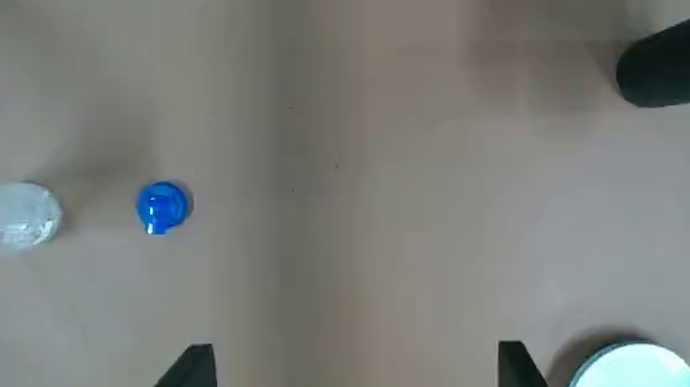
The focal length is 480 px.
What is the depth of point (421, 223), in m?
0.665
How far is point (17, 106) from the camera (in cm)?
63.6
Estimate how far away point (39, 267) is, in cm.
64.6
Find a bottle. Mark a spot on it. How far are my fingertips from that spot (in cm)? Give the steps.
Where the fingertips would meet: pixel (361, 345), depth ≈ 15.6 cm
Bottle: pixel (26, 212), depth ≈ 58.8 cm
Ahead = object depth − fingertip depth = 58.8 − 15.6 = 43.2 cm
Right of the fingertips ≈ -43.7 cm
Down from the fingertips ≈ -1.1 cm
Distance = √(ahead² + right² + down²) = √(43.2² + (-43.7)² + (-1.1)²) = 61.5 cm
